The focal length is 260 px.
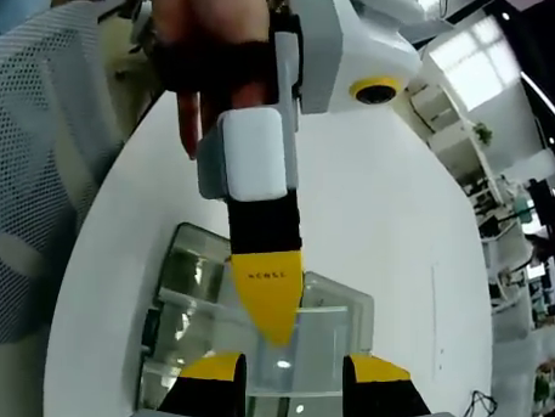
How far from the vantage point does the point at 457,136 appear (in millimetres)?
2990

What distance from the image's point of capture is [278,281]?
0.102m

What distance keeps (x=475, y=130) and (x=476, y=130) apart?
0.072 ft

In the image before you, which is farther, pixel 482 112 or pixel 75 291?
pixel 482 112

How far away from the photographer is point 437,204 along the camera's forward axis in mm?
624

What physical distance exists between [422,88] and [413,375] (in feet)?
17.085

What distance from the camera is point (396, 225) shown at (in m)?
0.435

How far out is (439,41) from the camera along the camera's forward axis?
325.7 centimetres

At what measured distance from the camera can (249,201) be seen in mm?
92

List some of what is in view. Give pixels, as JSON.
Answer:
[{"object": "clear divider", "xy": [330, 337]}]

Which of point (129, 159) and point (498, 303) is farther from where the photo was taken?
point (498, 303)

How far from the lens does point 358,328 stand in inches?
9.98

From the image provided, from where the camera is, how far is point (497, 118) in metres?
3.344

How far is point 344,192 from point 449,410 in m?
0.535

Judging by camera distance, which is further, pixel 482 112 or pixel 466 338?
pixel 482 112

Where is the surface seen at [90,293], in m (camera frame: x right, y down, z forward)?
(-0.150, 0.061, 0.156)

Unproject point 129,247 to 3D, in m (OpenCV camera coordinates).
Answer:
(-0.126, 0.029, 0.190)
